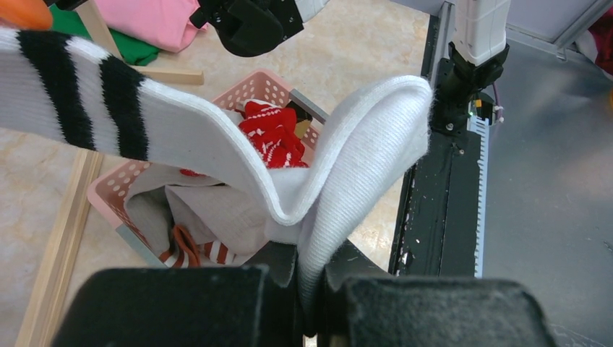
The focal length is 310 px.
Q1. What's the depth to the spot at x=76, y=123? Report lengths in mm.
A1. That's 88 millimetres.

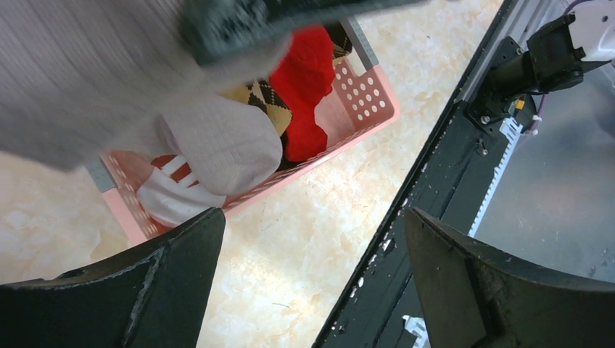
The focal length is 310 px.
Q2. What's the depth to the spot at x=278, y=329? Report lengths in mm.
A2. That's 352 millimetres.

